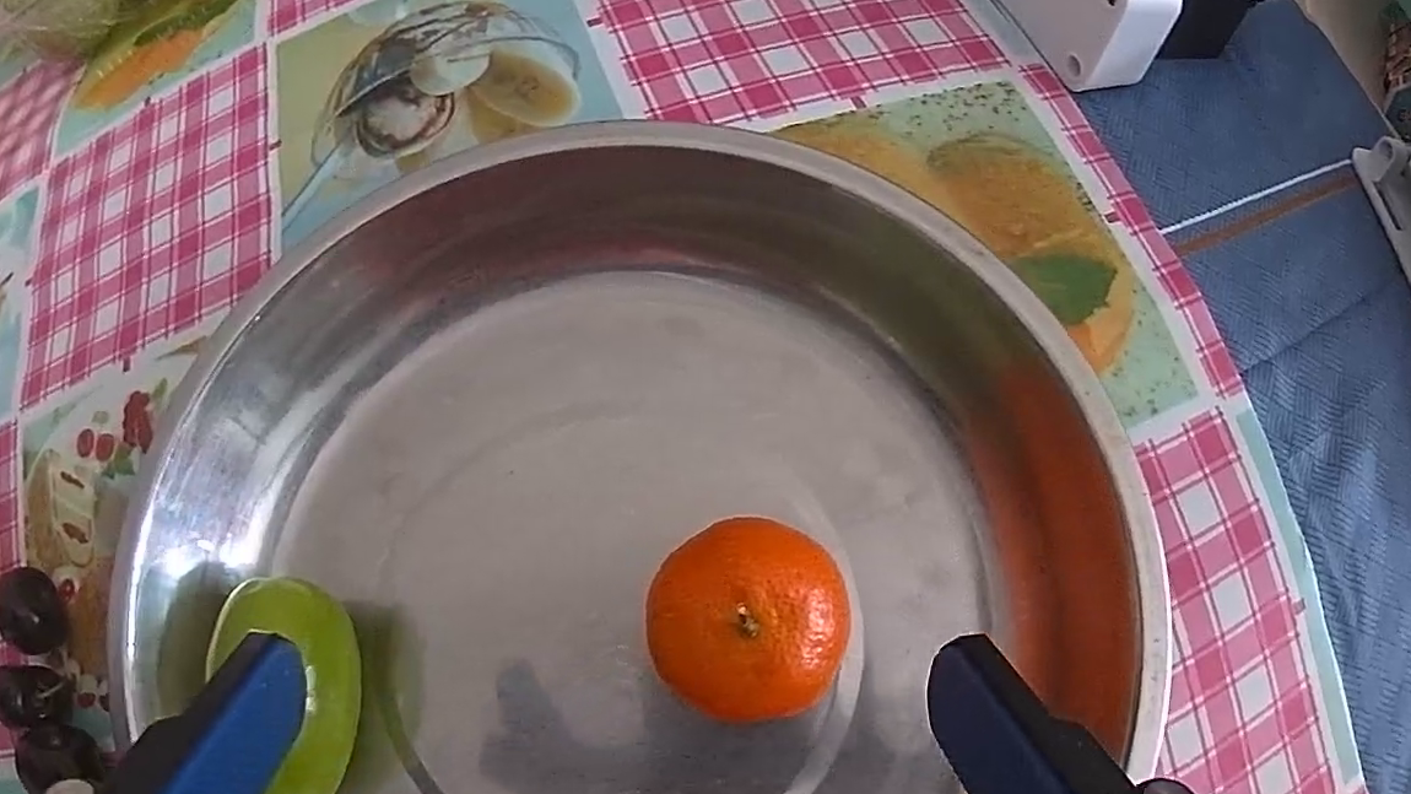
Operator: How far back from the lens is the tangerine at <750, 600> in metres?
Robot: 0.129
Operator: Can the hand, opened 0.02 m, get around the tangerine at <750, 600>? True or false?
Robot: false
